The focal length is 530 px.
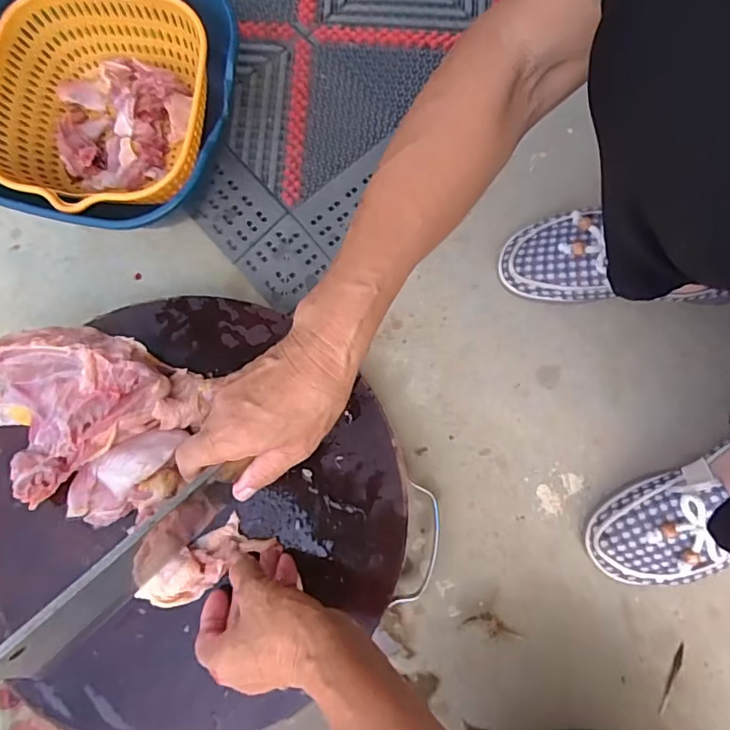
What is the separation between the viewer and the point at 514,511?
48.9cm

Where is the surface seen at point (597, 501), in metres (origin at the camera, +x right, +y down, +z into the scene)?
(0.218, 0.128, 0.490)

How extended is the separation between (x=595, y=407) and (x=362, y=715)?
0.356m

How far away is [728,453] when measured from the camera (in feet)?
1.470

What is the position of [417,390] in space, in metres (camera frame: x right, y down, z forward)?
(0.051, 0.025, 0.509)

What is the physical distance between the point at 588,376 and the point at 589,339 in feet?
0.120

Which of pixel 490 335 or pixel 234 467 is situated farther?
pixel 490 335

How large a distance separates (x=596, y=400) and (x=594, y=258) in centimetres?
13.7

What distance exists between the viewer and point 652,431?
0.508 metres

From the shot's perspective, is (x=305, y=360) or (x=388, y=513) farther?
(x=388, y=513)

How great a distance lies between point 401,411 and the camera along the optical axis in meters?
0.505

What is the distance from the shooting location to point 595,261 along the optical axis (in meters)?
0.482

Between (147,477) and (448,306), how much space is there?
1.026 ft

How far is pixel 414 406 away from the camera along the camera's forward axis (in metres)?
0.506

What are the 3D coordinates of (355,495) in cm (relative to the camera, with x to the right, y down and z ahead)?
(-0.8, 11.1, 44.7)

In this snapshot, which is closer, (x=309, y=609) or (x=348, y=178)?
(x=309, y=609)

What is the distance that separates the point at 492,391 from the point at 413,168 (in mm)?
257

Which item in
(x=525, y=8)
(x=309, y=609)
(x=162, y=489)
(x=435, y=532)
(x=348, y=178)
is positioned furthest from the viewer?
(x=348, y=178)

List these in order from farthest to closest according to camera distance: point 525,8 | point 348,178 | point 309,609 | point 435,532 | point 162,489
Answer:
point 348,178 → point 435,532 → point 162,489 → point 309,609 → point 525,8

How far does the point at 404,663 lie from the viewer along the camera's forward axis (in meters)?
0.464

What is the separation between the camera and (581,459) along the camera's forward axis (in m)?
0.500

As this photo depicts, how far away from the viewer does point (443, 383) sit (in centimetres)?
51.0

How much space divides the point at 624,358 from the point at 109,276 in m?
0.517
